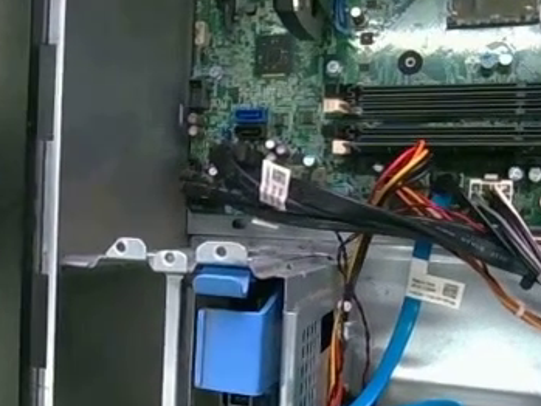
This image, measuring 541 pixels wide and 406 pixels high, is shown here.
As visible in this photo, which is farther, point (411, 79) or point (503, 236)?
point (411, 79)

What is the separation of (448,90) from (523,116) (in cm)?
3.6

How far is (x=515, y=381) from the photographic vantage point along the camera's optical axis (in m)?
0.313

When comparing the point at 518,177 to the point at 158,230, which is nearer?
the point at 518,177

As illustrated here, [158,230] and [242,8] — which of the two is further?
[242,8]

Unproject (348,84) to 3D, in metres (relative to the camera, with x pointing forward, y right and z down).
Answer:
(0.314, 0.038, -0.059)

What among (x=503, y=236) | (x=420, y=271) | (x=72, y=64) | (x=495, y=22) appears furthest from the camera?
(x=495, y=22)

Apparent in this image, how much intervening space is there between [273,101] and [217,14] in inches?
2.38

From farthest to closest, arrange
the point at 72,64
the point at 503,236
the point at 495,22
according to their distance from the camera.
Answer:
the point at 495,22 → the point at 503,236 → the point at 72,64

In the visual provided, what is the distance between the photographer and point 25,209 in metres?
0.197

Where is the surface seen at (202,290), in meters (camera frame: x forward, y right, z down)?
(0.190, -0.021, 0.027)

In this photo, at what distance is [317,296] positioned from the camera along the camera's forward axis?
23.6cm

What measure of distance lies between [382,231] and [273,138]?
9.8 cm

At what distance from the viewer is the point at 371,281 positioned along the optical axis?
0.335 m

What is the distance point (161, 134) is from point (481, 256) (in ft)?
0.529

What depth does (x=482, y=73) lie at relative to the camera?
1.012ft

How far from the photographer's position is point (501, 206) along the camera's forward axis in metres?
0.259

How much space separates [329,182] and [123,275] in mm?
116

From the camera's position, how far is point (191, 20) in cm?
34.9

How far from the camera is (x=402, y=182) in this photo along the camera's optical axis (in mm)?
256

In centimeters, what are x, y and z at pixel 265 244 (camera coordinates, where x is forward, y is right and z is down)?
(34.1, -0.3, 2.3)

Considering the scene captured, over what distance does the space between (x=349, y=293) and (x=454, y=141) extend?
0.092m

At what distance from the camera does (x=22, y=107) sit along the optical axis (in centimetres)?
19.8
